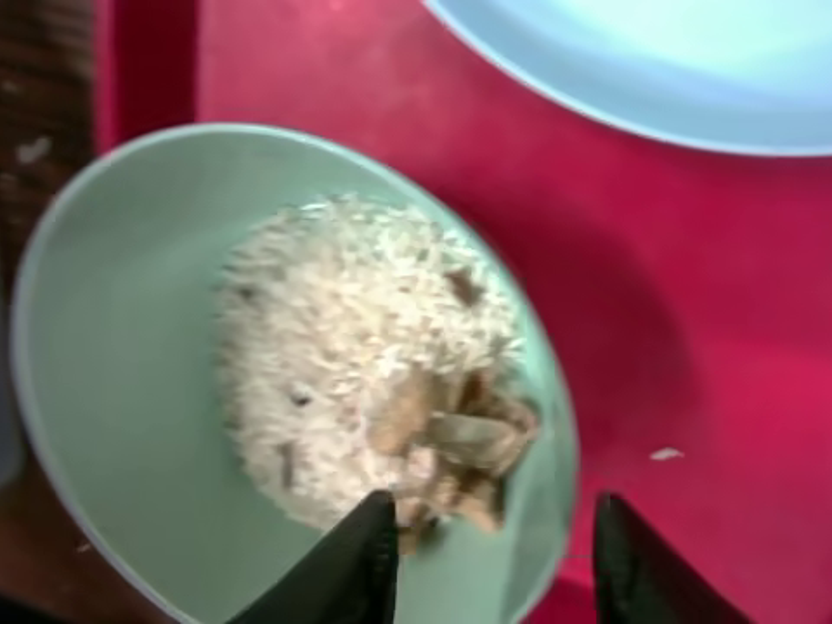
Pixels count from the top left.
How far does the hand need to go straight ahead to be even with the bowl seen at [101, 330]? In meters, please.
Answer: 0.04 metres.
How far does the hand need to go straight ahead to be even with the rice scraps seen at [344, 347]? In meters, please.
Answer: 0.05 metres.
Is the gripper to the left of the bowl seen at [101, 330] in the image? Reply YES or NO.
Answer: NO.
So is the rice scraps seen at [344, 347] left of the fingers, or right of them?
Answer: Left.
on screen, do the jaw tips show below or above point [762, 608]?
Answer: Above.
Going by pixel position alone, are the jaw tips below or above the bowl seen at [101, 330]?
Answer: Below.
